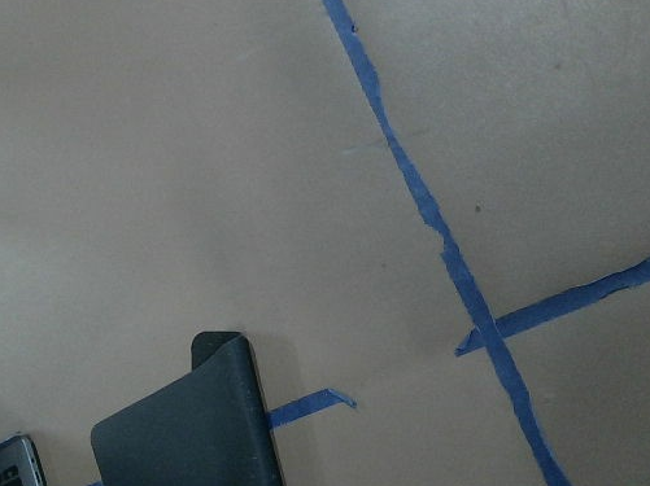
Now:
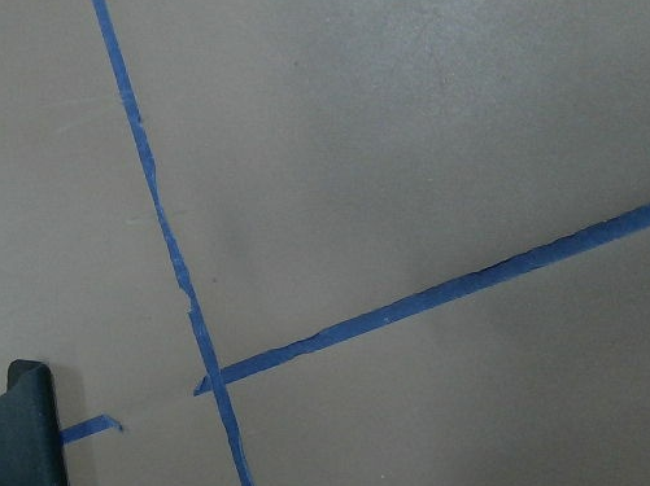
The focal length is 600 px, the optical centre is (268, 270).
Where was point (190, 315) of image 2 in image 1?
[443, 257]
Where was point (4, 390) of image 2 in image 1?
[188, 370]
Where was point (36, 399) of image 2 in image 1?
[240, 375]
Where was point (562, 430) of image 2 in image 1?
out of view
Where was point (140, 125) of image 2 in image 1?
[354, 34]
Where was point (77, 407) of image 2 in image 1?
[289, 383]
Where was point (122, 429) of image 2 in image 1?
[355, 405]
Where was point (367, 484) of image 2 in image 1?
out of view
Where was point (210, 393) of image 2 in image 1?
[482, 351]
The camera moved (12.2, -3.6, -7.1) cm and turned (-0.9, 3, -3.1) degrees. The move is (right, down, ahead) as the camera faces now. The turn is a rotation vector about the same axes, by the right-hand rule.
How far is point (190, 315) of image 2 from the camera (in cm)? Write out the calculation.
Same point in image 1: (443, 257)
Lens distortion: small
Without the rotation = (443, 257) rotated by (0.9, -3, 3.1) degrees = (410, 256)
Disparity in x = 410 − 190 = 220 px
Pixels from centre = 410 − 268 = 142 px
Depth = (focal length × move right − pixels from centre × move ahead) / disparity = (600 × 12.2 − 142 × (-7.1)) / 220 = (7320 − (-1008.2)) / 220 = 8328.2 / 220 = 37.9 cm
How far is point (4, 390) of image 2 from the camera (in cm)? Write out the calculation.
Same point in image 1: (188, 370)
Lens distortion: small
Without the rotation = (188, 370) rotated by (0.9, -3, 3.1) degrees = (151, 356)
Disparity in x = 151 − 4 = 147 px
Pixels from centre = 151 − 268 = -117 px
Depth = (focal length × move right − pixels from centre × move ahead) / disparity = (600 × 12.2 − (-117) × (-7.1)) / 147 = (7320 − 830.7) / 147 = 6489.3 / 147 = 44.1 cm
